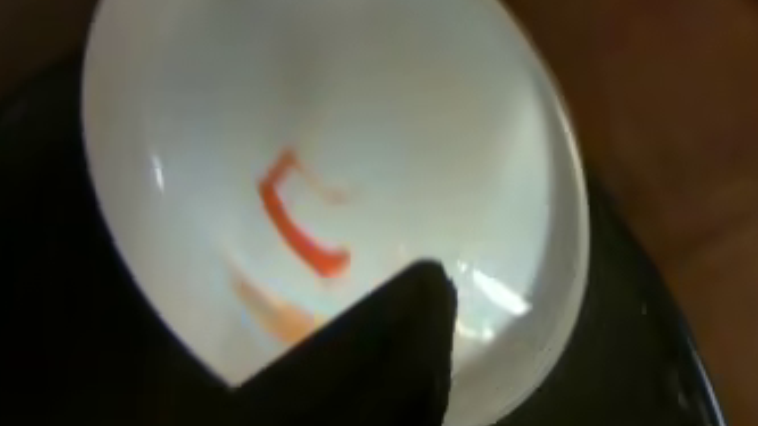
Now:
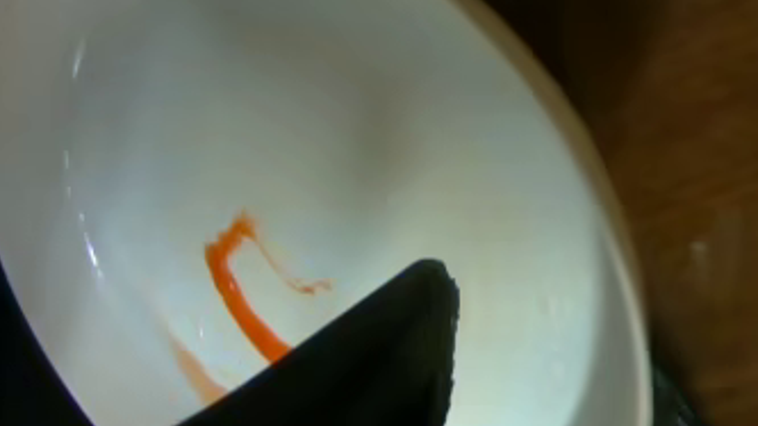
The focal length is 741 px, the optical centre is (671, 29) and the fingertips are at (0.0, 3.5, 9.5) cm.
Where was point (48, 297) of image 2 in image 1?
[143, 251]
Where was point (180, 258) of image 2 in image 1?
[238, 197]
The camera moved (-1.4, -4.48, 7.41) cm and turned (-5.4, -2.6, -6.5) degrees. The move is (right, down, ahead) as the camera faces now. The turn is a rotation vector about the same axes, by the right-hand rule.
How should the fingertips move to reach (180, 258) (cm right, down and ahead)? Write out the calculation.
Match in image 1: (238, 197)
Lens distortion: small
With the camera's turn undone = (238, 197) rotated by (5.4, 2.6, 6.5) degrees = (276, 76)
Disparity in y = 76 - 258 = -182 px
Pixels from centre = 76 - 29 = 47 px
Depth = (focal length × move down - pixels from centre × move ahead) / disparity = (741 × (-4.48) - 47 × 7.41) / (-182) = (-3319.68 - 348.27) / (-182) = -3667.95 / (-182) = 20.2 cm
Right of the camera = (x - centre x) × depth / focal length = (180 - 671) × 20.2 / 741 = -13.4 cm
Down from the camera = (y - centre y) × depth / focal length = (258 - 29) × 20.2 / 741 = 6.2 cm
From the fingertips = (right, down, depth) - fingertips = (-13.4, 6.2, 20.2) - (0.0, 3.5, 9.5) = (-13.4, 2.7, 10.7) cm
If I closed now, would that point be between the fingertips? no
